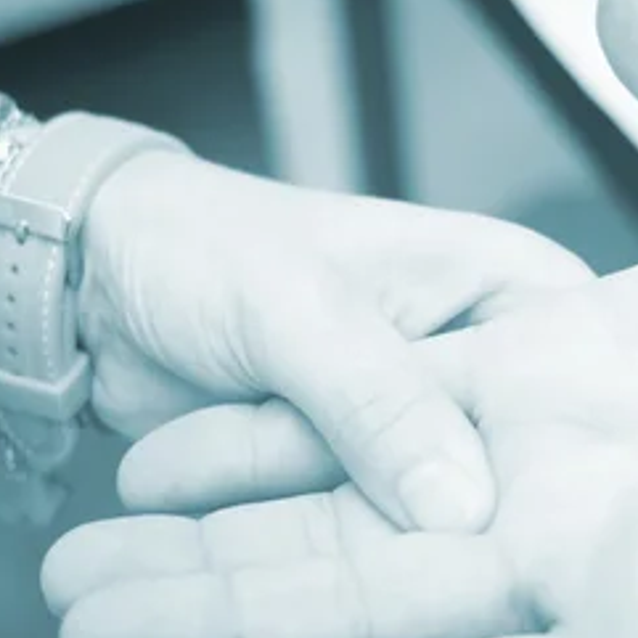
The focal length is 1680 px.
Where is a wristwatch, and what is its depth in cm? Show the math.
Pixel: (38, 289)
Endpoints: (6, 472), (70, 115)
Span in pixels = √((70 − 6)² + (472 − 115)²) = 363 px
Real span ≈ 6.0 cm
Depth = focal length × real span ÷ span in pixels = 1680 × 6.0 ÷ 363 = 27.8 cm
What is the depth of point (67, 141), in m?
0.28
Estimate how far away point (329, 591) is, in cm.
23.8
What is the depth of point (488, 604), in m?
0.24
